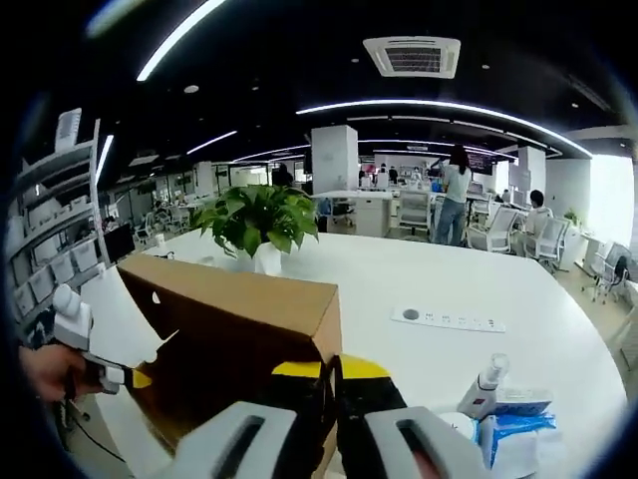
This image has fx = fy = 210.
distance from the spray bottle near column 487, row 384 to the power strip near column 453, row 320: 26.5 centimetres
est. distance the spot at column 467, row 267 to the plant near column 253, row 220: 74.2 centimetres
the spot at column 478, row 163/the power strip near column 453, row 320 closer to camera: the power strip near column 453, row 320
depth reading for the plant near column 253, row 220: 53.5 centimetres
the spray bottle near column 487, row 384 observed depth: 16.6 centimetres
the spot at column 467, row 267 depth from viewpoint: 66.8 centimetres
